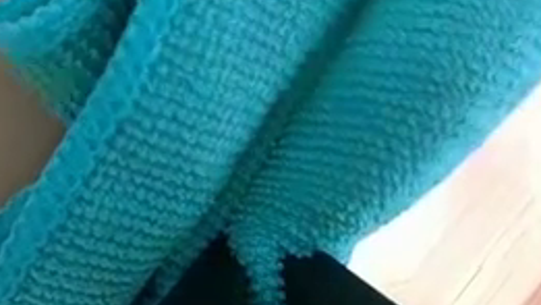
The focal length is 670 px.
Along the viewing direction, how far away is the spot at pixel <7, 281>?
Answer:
Approximately 3.2 inches
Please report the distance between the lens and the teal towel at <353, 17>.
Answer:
Approximately 3.6 inches
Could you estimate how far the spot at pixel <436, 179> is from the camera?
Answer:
Approximately 4.0 inches
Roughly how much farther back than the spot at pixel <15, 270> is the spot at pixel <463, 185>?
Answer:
Approximately 2.6 inches
